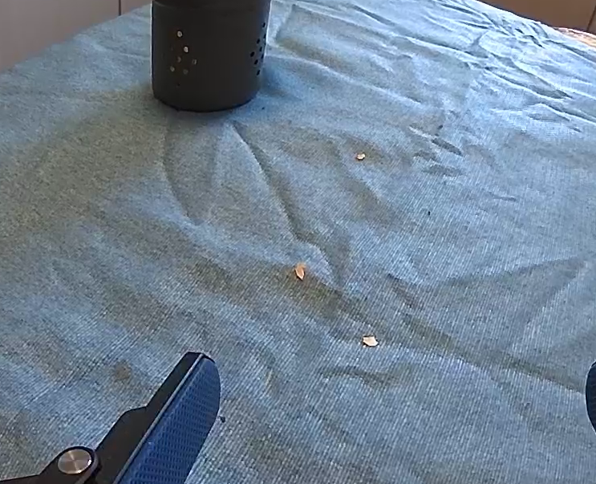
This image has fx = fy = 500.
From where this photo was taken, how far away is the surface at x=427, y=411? 17.2 cm
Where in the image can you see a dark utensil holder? x=213, y=29
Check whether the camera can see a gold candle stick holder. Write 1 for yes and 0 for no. 0
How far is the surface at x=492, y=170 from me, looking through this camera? 28.3 cm
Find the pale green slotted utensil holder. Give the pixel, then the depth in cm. This photo doesn't show any pale green slotted utensil holder.
